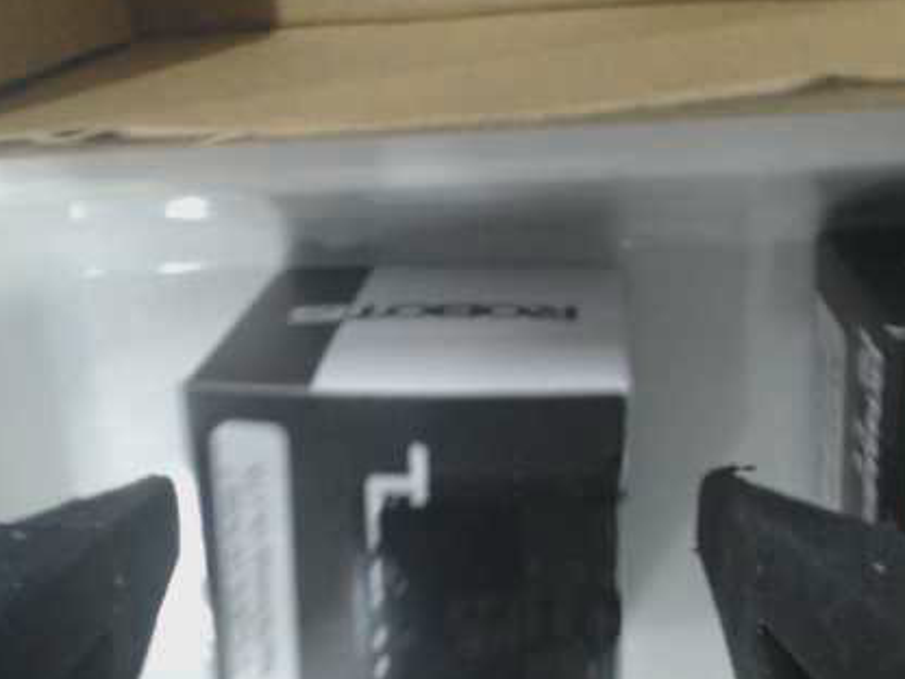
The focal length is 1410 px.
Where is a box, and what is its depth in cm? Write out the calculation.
Position in the image: (412, 429)
Edges: (208, 550), (617, 555)
Apparent size = sqrt((617 - 208)^2 + (555 - 550)^2) = 409 px
Actual size ≈ 4.3 cm
Distance from the camera = focal length * actual size / apparent size = 1410 * 4.3 / 409 = 14.8 cm
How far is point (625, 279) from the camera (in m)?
0.19
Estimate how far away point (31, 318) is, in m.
0.20
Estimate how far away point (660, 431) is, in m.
0.20
